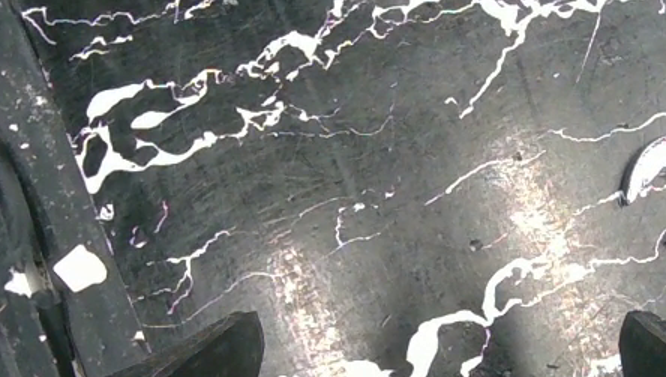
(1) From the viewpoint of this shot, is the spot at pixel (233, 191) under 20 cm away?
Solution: No
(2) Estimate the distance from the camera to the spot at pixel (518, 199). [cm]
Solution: From the look of it, the spot at pixel (518, 199) is 26.0 cm from the camera.
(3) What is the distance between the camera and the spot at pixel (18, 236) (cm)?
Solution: Measured from the camera, the spot at pixel (18, 236) is 30.4 cm away.
